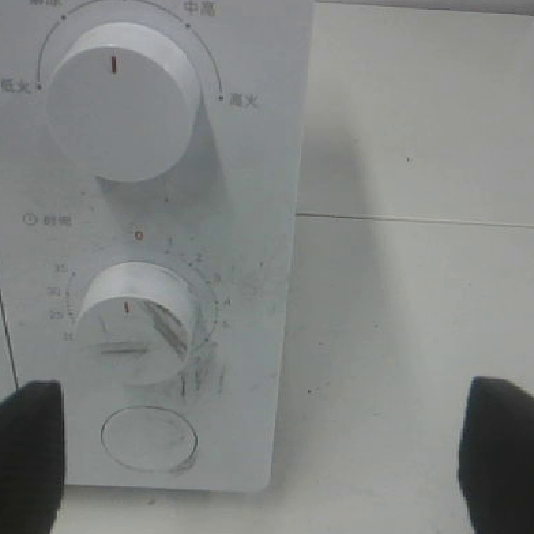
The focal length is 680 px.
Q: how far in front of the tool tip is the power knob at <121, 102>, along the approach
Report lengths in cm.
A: 6.9 centimetres
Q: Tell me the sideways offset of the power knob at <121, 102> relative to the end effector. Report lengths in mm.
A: left 34 millimetres
